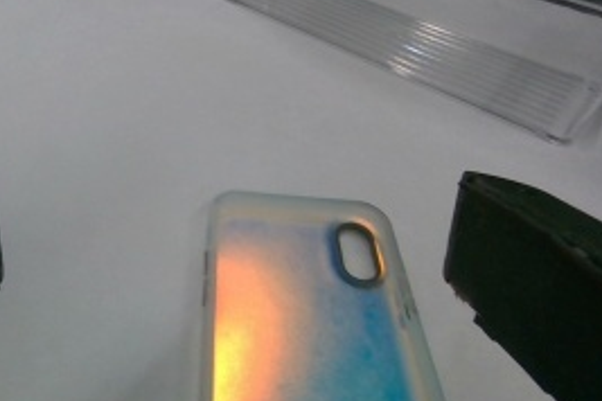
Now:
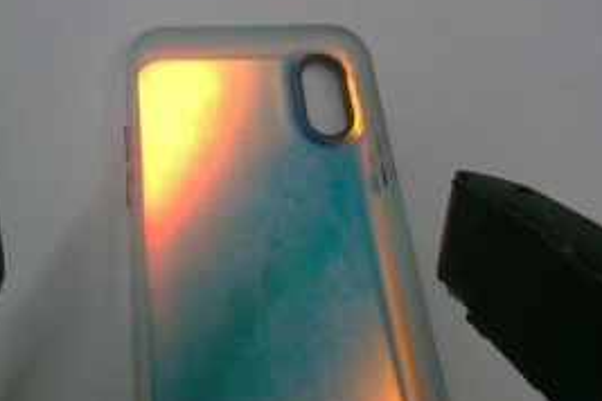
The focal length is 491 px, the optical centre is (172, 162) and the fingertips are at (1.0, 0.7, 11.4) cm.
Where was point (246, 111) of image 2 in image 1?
[297, 255]
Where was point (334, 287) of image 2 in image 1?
[368, 394]
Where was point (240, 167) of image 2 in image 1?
[290, 294]
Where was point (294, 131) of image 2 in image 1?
[333, 274]
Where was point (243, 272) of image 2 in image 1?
[291, 370]
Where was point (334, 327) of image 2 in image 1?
out of view
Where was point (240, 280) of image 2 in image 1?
[288, 376]
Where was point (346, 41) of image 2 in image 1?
[372, 214]
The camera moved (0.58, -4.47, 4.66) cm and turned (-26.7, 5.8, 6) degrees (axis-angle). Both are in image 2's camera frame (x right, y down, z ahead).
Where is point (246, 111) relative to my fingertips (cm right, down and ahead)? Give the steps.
Match in image 1: (297, 255)
Lens distortion: small
With the camera's turn undone = (297, 255) rotated by (26.7, -5.8, -6) degrees = (244, 11)
Disparity in y = 11 - 111 = -100 px
Pixels from centre = 11 - 162 = -151 px
Depth = (focal length · move down - pixels from centre · move ahead) / disparity = (491 · (-4.47) - (-151) · 4.66) / (-100) = (-2194.77 - (-703.66)) / (-100) = -1491.11 / (-100) = 14.9 cm
Right of the camera = (x - centre x) · depth / focal length = (246 - 172) · 14.9 / 491 = 2.2 cm
Down from the camera = (y - centre y) · depth / focal length = (111 - 162) · 14.9 / 491 = -1.5 cm
Offset = (right, down, depth) - fingertips = (2.2, -1.5, 14.9) - (1.0, 0.7, 11.4) = (1.2, -2.2, 3.5) cm
Between the fingers? no
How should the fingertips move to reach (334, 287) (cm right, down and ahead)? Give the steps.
Match in image 1: (368, 394)
Lens distortion: small
With the camera's turn undone = (368, 394) rotated by (26.7, -5.8, -6) degrees = (307, 131)
Disparity in y = 131 - 287 = -156 px
Pixels from centre = 131 - 162 = -31 px
Depth = (focal length · move down - pixels from centre · move ahead) / disparity = (491 · (-4.47) - (-31) · 4.66) / (-156) = (-2194.77 - (-144.46)) / (-156) = -2050.31 / (-156) = 13.1 cm
Right of the camera = (x - centre x) · depth / focal length = (334 - 172) · 13.1 / 491 = 4.3 cm
Down from the camera = (y - centre y) · depth / focal length = (287 - 162) · 13.1 / 491 = 3.3 cm
Offset = (right, down, depth) - fingertips = (4.3, 3.3, 13.1) - (1.0, 0.7, 11.4) = (3.3, 2.6, 1.7) cm
Between the fingers? no
